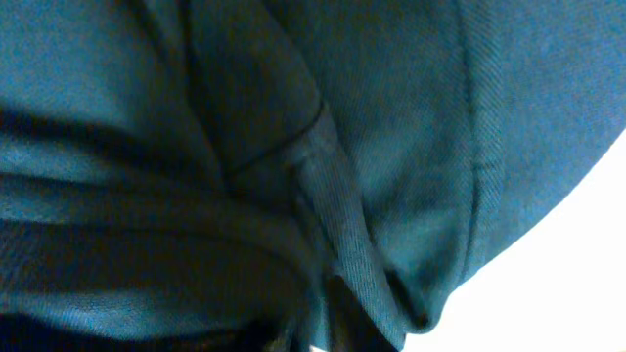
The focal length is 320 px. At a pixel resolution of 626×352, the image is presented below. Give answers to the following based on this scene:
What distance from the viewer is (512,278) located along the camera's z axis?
17.9 cm

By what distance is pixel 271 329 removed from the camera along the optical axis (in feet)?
0.200

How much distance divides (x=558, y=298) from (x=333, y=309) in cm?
19.5

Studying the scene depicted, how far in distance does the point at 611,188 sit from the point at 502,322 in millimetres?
114

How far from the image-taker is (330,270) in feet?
0.308

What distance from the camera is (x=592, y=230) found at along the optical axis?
0.156 metres

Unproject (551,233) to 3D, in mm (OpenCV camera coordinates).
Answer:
(120, 29, 156)

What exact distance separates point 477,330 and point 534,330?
0.136 ft

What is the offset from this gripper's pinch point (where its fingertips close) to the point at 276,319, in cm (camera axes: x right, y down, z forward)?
(-0.7, -0.5, -2.9)

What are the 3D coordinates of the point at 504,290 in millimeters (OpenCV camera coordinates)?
(115, 69, 186)

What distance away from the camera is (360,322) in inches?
2.49

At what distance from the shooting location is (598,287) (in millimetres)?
186

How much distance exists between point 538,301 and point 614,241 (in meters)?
0.058

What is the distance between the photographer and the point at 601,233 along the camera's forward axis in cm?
15.7

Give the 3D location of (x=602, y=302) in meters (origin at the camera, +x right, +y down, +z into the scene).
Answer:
(0.182, 0.080, 0.196)

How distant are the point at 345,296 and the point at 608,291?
21.0 centimetres

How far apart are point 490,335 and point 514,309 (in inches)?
1.28

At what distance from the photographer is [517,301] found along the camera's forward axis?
19.4 cm

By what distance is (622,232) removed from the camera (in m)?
0.157
